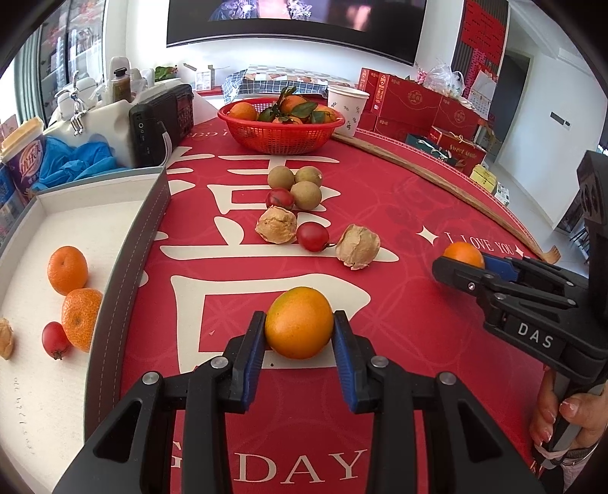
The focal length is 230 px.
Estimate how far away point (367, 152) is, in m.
0.317
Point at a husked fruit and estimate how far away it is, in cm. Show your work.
Position in the image: (307, 194)
Endpoints: (302, 181), (312, 209)
Span in pixels = √((312 - 302)² + (209 - 181)²) = 30 px
Actual span ≈ 2.6 cm
Distance from the camera = focal length · actual span / span in pixels = 230 · 2.6 / 30 = 19.9 cm
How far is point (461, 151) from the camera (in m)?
1.113
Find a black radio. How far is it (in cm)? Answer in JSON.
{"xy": [165, 112], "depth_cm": 20.9}
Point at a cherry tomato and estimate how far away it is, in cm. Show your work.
Position in the image: (313, 235)
Endpoints: (297, 229), (327, 244)
Span in pixels = √((327 - 297)² + (244 - 229)²) = 34 px
Actual span ≈ 2.3 cm
Distance from the camera = focal length · actual span / span in pixels = 230 · 2.3 / 34 = 15.6 cm
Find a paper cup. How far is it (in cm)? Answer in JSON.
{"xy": [347, 100], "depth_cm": 29.8}
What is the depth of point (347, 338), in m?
0.092
